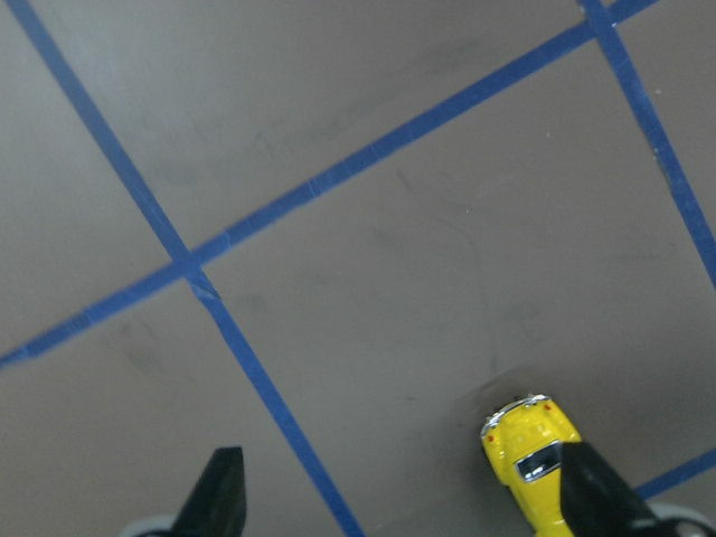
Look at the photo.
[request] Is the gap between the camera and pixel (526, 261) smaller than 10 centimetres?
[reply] No.
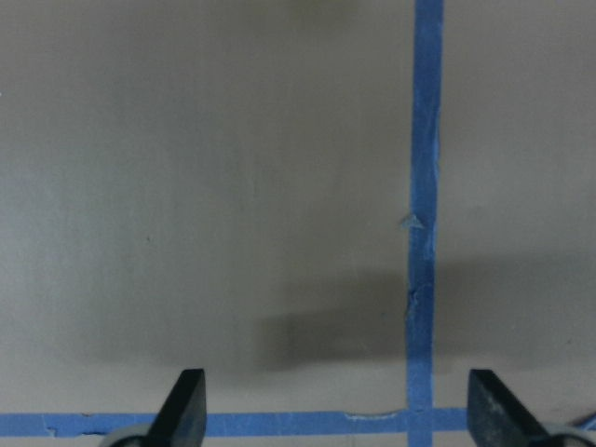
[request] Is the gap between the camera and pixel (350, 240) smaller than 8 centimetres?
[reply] No.
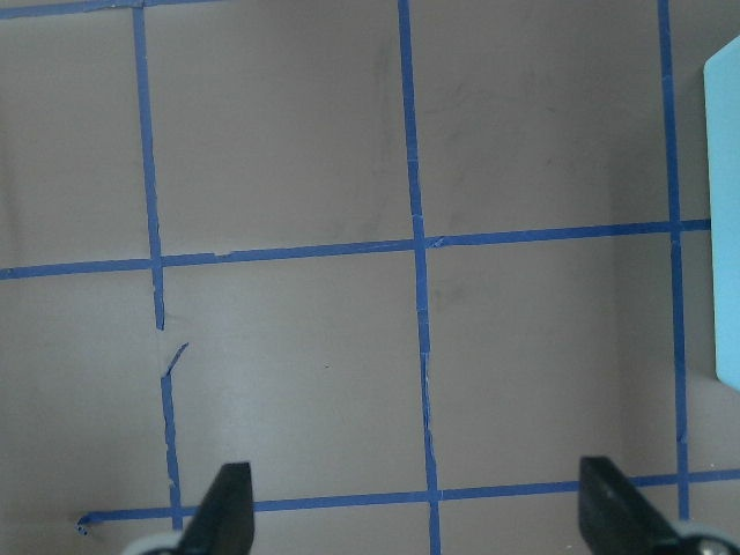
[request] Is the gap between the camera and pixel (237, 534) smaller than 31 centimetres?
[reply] Yes.
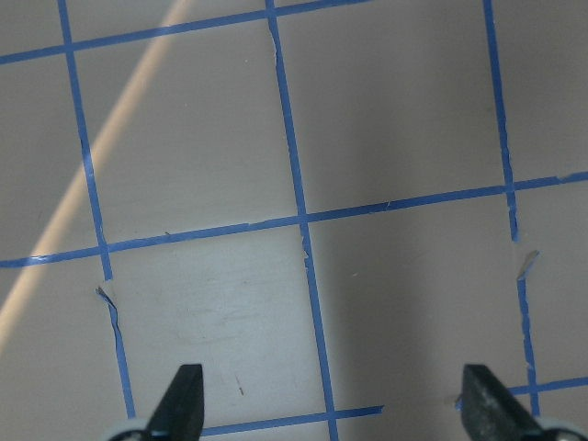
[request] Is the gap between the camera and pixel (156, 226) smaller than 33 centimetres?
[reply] No.
